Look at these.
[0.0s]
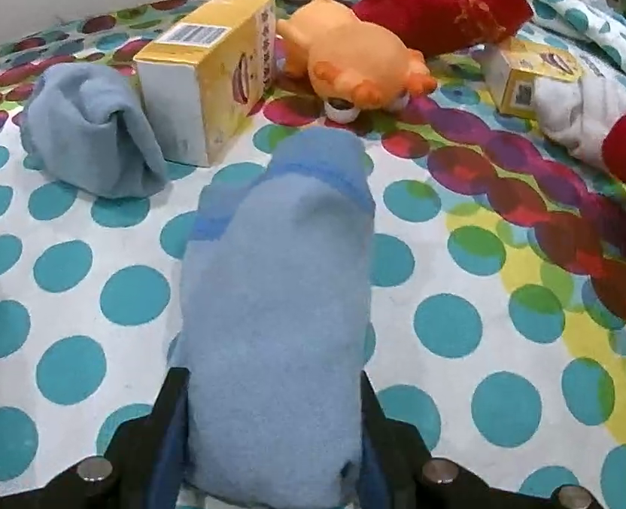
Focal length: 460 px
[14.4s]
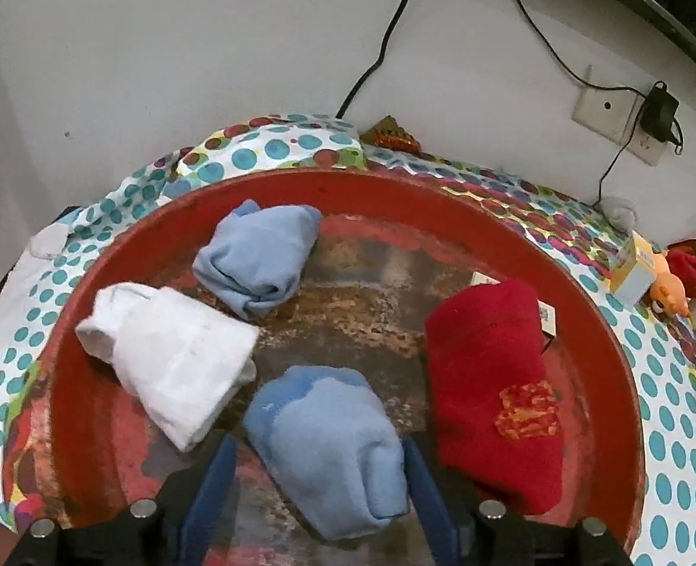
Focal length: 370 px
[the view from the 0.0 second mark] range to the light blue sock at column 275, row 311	0.097 m
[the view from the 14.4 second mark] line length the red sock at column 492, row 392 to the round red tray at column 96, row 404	0.186 m
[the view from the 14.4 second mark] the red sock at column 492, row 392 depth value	0.143 m
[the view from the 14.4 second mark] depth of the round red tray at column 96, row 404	0.141 m
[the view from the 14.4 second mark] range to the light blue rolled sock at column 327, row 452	0.108 m
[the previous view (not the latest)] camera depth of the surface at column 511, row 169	0.205 m
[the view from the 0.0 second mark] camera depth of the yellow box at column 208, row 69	0.164 m
